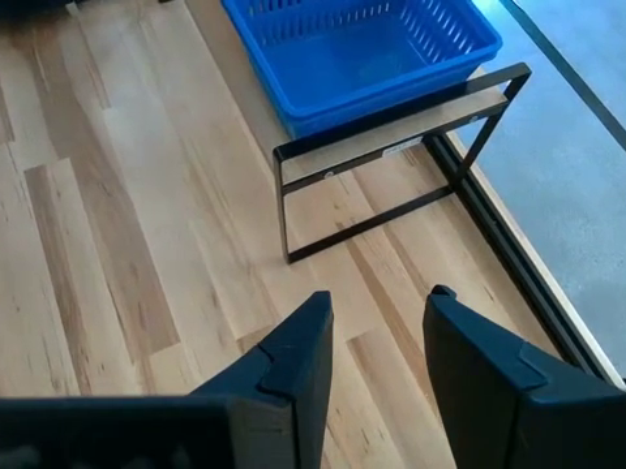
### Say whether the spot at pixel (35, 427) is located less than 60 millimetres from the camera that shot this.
Yes.

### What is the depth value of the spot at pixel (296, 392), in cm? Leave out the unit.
5.9

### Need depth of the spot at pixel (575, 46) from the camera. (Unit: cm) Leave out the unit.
176.0

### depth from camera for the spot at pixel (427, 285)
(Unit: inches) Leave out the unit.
16.6

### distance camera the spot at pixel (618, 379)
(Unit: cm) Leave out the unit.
38.2

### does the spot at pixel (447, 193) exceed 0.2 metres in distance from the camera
Yes.

